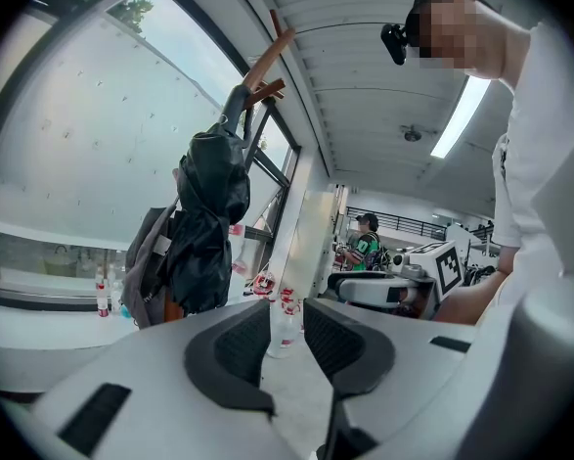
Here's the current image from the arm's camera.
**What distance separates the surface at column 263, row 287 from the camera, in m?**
1.73 m.

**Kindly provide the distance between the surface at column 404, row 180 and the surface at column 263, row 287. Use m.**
3.15 m.

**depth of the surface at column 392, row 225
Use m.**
4.84 m.

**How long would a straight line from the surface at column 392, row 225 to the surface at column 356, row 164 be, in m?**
3.69 m.

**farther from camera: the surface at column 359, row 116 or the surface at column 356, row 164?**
The surface at column 356, row 164.

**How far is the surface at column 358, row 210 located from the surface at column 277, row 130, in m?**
4.63 m.

